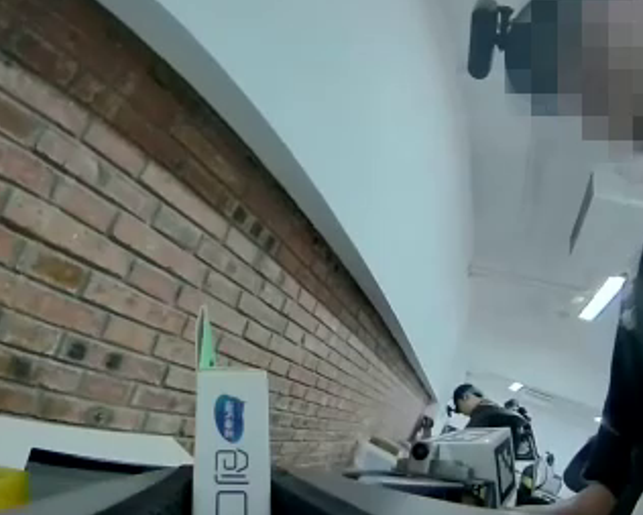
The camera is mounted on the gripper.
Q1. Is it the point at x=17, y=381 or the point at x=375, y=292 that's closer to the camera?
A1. point at x=17, y=381

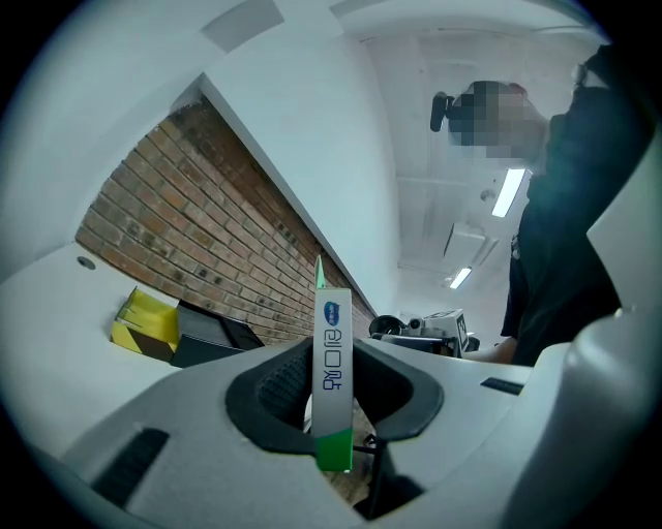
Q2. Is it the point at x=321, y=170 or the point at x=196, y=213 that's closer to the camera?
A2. point at x=196, y=213

